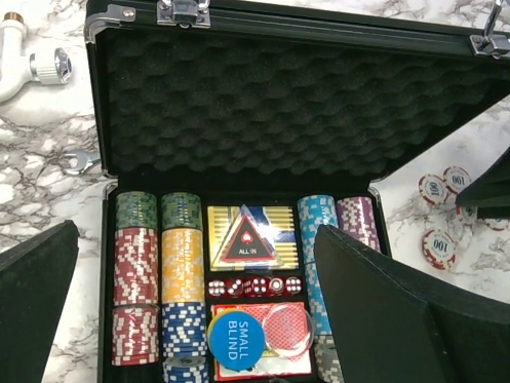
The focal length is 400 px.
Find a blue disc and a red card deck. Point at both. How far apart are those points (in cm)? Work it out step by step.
Blue disc: pixel (237, 337), depth ≈ 35.8 cm
Red card deck: pixel (263, 368), depth ≈ 36.3 cm
Offset across the image ≈ 3.8 cm
Depth offset = 36.3 − 35.8 = 0.5 cm
Straight-line distance = √(offset across the image² + depth offset²) = √(3.8² + 0.5²) = 3.8 cm
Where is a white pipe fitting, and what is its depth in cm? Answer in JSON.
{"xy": [20, 67], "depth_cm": 42.9}
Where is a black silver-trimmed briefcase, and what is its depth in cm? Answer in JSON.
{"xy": [291, 98], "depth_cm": 29.9}
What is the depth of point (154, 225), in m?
0.38
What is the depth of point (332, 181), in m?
0.43
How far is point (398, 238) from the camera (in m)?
0.47
